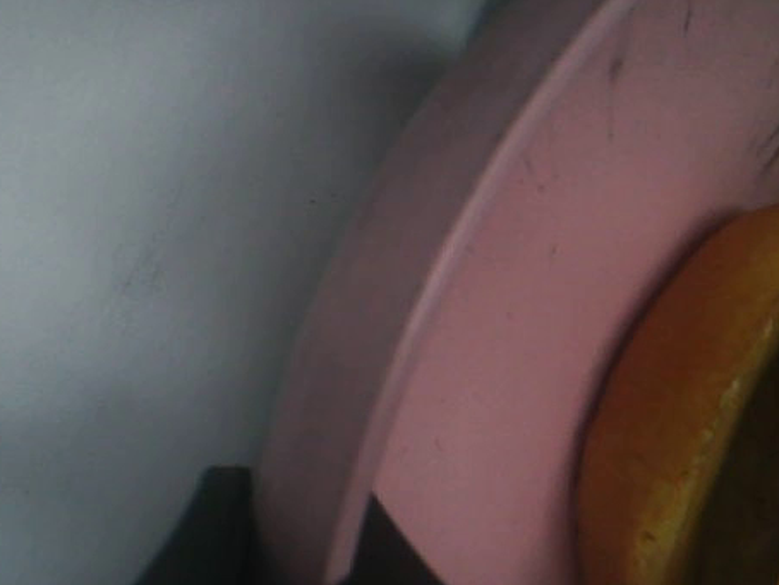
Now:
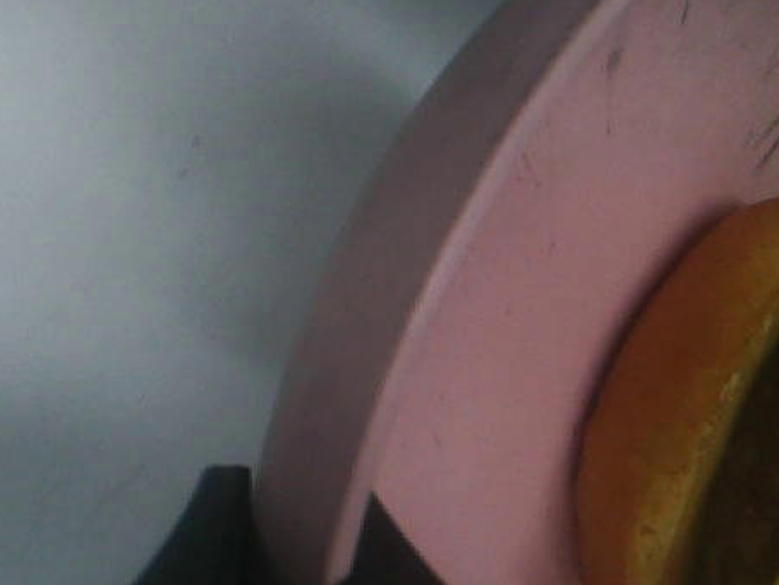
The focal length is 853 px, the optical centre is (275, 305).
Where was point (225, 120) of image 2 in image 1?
out of view
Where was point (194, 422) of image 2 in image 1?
out of view
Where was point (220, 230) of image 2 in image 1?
out of view
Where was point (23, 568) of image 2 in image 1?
out of view
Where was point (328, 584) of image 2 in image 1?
on the gripper
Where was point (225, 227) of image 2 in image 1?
out of view
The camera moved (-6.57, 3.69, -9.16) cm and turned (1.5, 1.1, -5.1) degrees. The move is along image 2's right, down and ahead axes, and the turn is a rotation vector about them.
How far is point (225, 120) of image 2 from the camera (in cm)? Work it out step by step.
In image 1: out of view, so can't triangulate
Depth ~ 25.3 cm
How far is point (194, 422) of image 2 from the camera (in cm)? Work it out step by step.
In image 1: out of view, so can't triangulate
Depth ~ 28.1 cm
